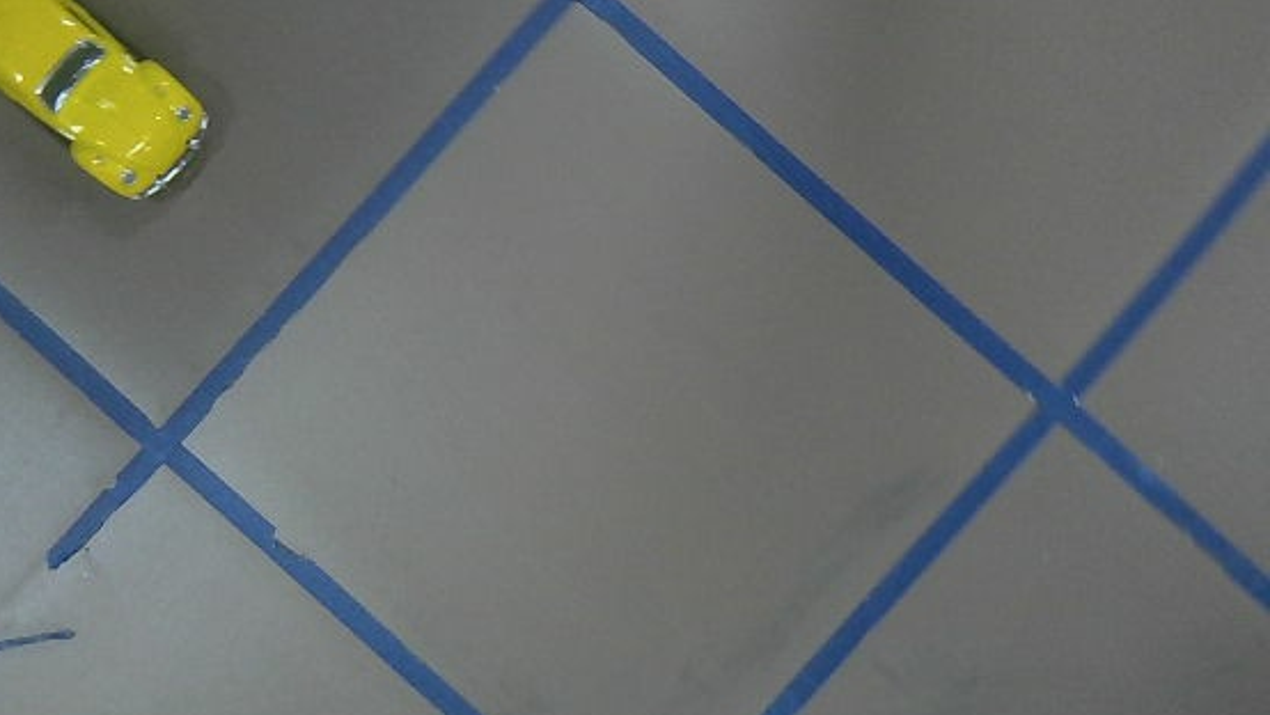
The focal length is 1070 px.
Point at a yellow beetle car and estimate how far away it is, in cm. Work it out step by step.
Pixel: (10, 19)
Opposite edges: (30, 110), (101, 26)
Apparent span = √((101 − 30)² + (110 − 26)²) = 110 px
Real span ≈ 4.0 cm
Depth = focal length × real span ÷ apparent span = 1070 × 4.0 ÷ 110 = 38.9 cm
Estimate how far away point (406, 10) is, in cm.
41.1
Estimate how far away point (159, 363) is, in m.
0.413
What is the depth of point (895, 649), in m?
0.409
